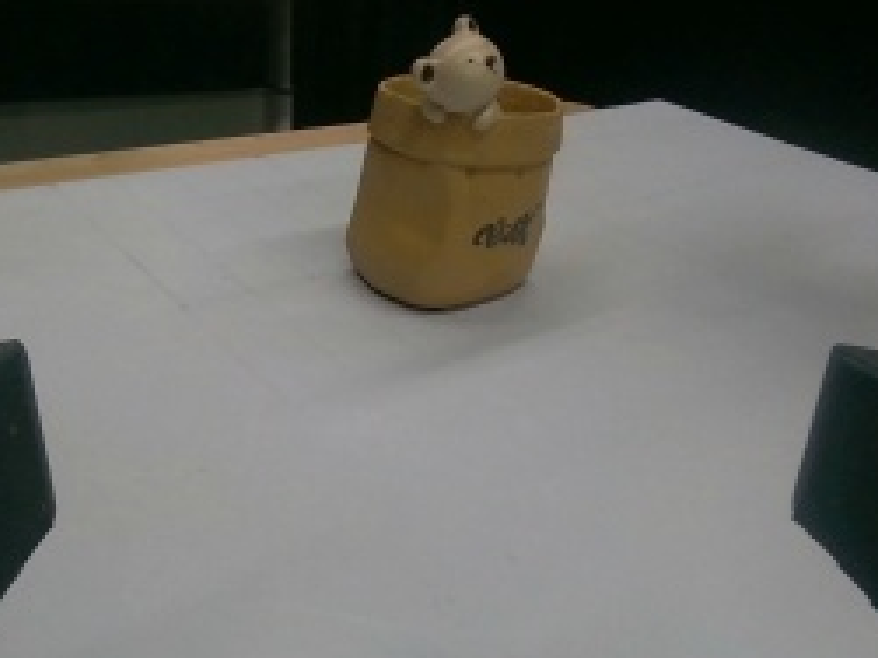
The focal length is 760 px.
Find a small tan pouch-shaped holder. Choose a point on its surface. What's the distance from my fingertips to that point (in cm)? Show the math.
Where the fingertips would meet: pixel (418, 384), depth ≈ 10.8 cm
Small tan pouch-shaped holder: pixel (452, 180), depth ≈ 28.6 cm
Ahead = object depth - fingertip depth = 28.6 - 10.8 = 17.8 cm
Right of the fingertips ≈ 2.1 cm
Down from the fingertips ≈ -8.5 cm
Straight-line distance = √(ahead² + right² + down²) = √(17.8² + 2.1² + (-8.5)²) = 19.8 cm
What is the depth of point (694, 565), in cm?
20.8
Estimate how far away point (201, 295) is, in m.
0.308
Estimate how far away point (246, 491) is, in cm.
21.6
